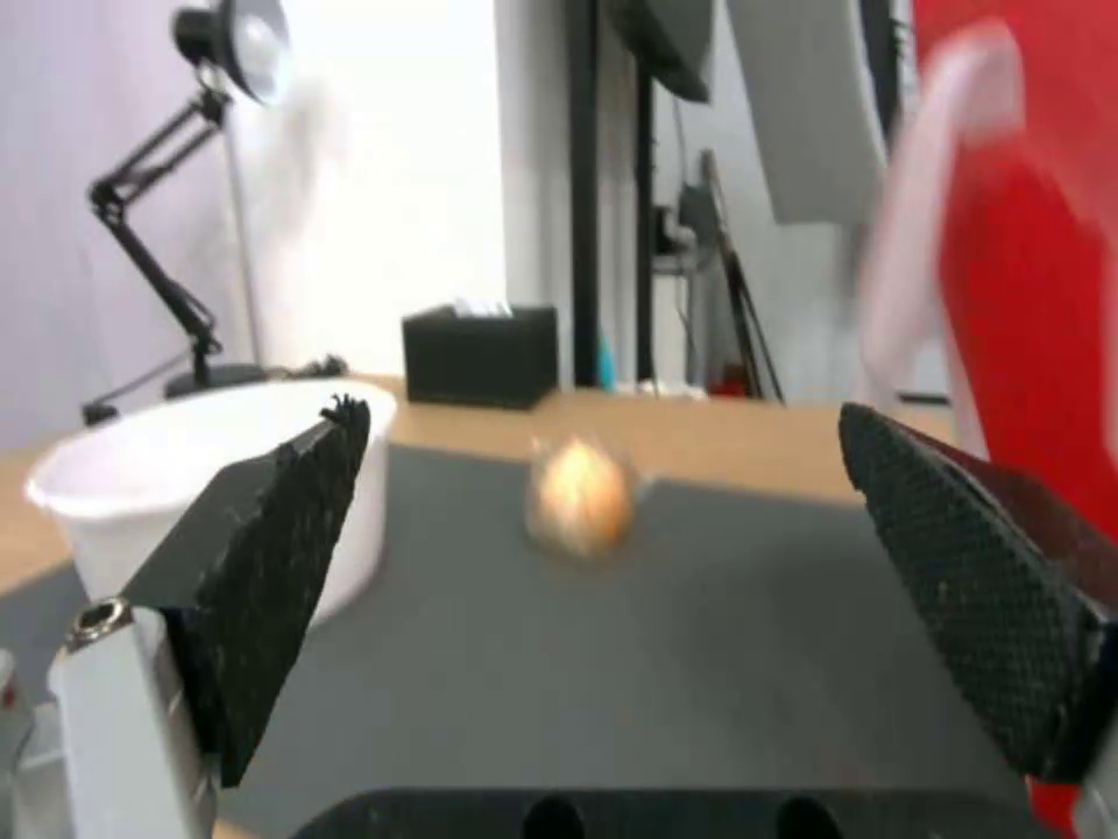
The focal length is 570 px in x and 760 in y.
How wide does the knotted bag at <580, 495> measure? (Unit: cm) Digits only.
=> 9.0
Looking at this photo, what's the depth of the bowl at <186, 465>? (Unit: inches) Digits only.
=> 18.7
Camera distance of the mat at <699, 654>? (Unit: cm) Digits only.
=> 36.6
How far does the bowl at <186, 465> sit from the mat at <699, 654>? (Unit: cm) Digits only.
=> 42.8
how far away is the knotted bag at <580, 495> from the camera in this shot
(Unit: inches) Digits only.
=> 17.8
